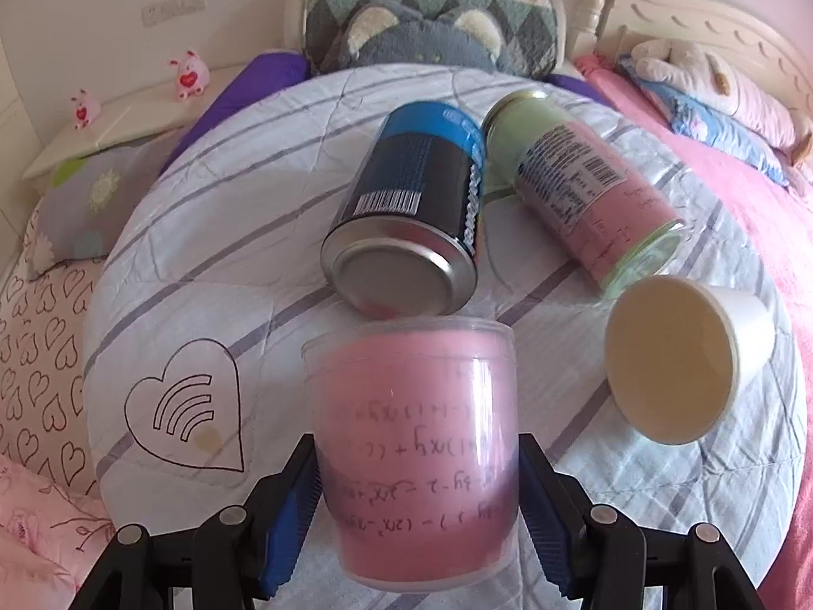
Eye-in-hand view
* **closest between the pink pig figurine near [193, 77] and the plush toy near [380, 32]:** plush toy
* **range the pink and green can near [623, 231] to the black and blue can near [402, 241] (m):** 0.109
